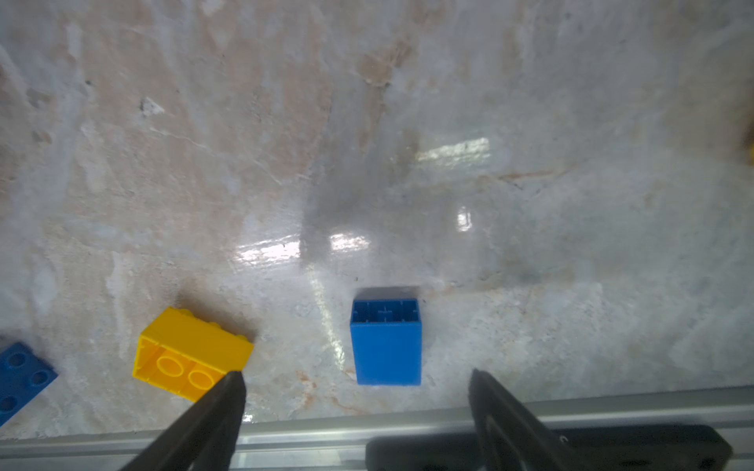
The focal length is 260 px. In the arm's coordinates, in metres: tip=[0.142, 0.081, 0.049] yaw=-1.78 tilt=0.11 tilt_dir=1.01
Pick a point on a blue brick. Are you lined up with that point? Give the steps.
Blue brick: at (385, 346)
Going straight down, the gripper lands at: (360, 330)
Gap right in the picture ≈ 0.011 m
Gap up in the picture ≈ -0.008 m
Picture right, in the arm's axes = (cos(yaw), sin(yaw)) = (cos(-1.78), sin(-1.78)) = (-0.208, -0.978)
Picture up, in the arm's axes = (-sin(yaw), cos(yaw)) = (0.978, -0.208)
Move = gap right × picture right + gap up × picture up = 0.011 × (-0.208, -0.978) + (-0.008) × (0.978, -0.208) = (-0.010, -0.009) m
New position = tip + move = (0.142, 0.081) + (-0.010, -0.009) = (0.132, 0.072) m
Length of the move = √((-0.010)² + (-0.009)²) = 0.013 m
Lined up (within 0.02 m)? 0.013 < 0.02, so yes
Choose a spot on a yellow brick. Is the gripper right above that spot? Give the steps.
Yellow brick: at (191, 354)
Going straight down, the gripper lands at: (360, 330)
Gap right in the picture ≈ -0.079 m
Gap up in the picture ≈ -0.015 m
Picture right, in the arm's axes = (cos(yaw), sin(yaw)) = (cos(-1.78), sin(-1.78)) = (-0.208, -0.978)
Picture up, in the arm's axes = (-sin(yaw), cos(yaw)) = (0.978, -0.208)
Move = gap right × picture right + gap up × picture up = -0.079 × (-0.208, -0.978) + (-0.015) × (0.978, -0.208) = (0.002, 0.080) m
New position = tip + move = (0.142, 0.081) + (0.002, 0.080) = (0.144, 0.161) m
Length of the move = √(0.002² + 0.080²) = 0.080 m
Lined up (within 0.02 m)? 0.080 ≥ 0.02, so no
